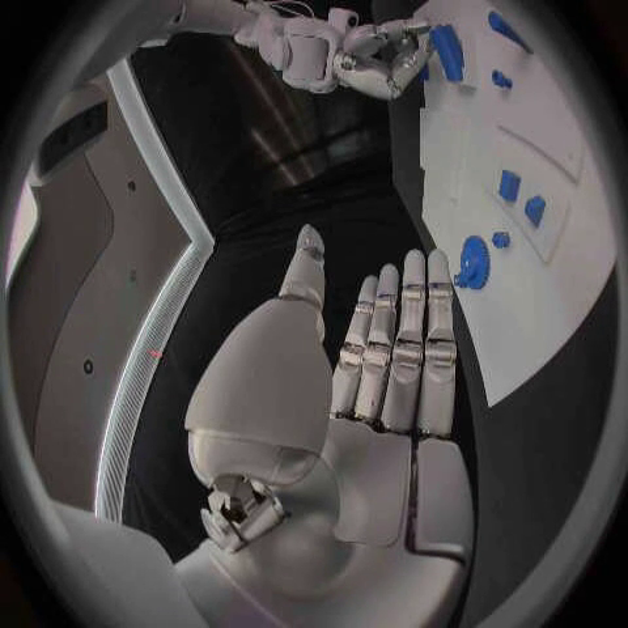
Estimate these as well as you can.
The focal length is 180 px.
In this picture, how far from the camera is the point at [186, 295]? 53.0 inches
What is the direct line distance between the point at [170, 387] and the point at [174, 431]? 10.6 inches
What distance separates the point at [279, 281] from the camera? 39.8 inches
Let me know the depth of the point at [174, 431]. 31.4 inches
